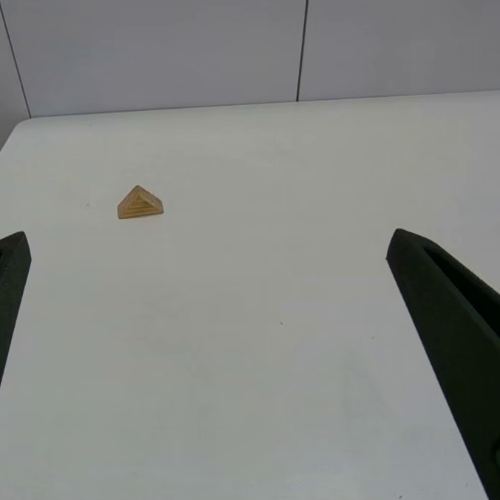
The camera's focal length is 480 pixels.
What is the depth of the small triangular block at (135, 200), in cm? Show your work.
Physical size: about 4.2 cm
Edges: (119, 203), (158, 198)
Size in pixels = sqrt((158 - 119)^2 + (203 - 198)^2) = 39 px
Distance = focal length * physical size / size in pixels = 480 * 4.2 / 39 = 51.7 cm
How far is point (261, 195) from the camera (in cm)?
52.3
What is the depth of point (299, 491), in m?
0.281
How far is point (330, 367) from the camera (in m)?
0.346
